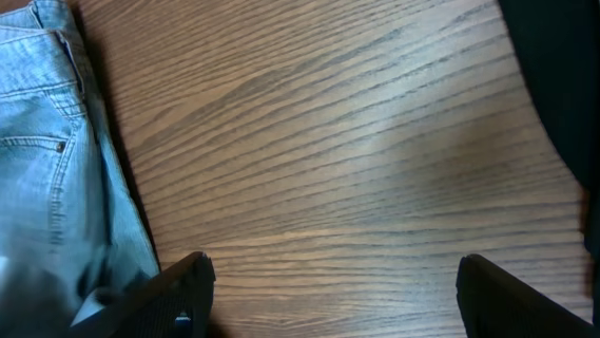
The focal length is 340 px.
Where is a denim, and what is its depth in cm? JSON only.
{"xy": [76, 248], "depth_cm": 29.9}
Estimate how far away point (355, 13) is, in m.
0.221
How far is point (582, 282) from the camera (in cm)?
20.6
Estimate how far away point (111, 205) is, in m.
0.304
